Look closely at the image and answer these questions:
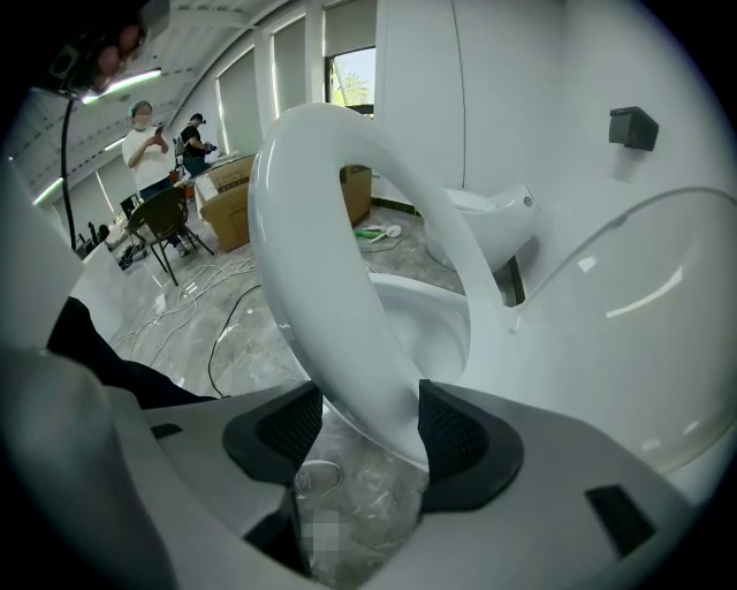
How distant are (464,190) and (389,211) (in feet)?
2.621

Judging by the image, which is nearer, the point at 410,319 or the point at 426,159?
the point at 410,319

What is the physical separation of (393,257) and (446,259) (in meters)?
0.366

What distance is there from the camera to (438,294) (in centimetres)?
41.2

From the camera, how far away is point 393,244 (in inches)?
51.56

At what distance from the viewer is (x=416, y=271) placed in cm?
110.6

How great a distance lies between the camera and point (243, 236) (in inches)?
49.15

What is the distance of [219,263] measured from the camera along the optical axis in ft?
3.700

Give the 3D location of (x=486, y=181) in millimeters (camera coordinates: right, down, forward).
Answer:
(1052, -1042, 1201)

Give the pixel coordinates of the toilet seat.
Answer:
[310,277]

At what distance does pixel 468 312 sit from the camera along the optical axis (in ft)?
1.240

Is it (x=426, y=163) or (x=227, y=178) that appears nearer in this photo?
(x=227, y=178)

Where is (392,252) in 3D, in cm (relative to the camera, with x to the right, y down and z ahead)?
(17.1, -33.0, 123.5)

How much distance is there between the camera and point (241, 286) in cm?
97.3

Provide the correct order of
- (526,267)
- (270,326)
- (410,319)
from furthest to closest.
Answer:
(526,267)
(270,326)
(410,319)

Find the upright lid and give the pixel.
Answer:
[645,288]

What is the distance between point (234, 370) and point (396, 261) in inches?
44.43

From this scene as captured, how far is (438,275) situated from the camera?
107.9 centimetres

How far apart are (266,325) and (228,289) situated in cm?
46.2

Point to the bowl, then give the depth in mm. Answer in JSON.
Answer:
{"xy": [428, 327], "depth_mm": 466}
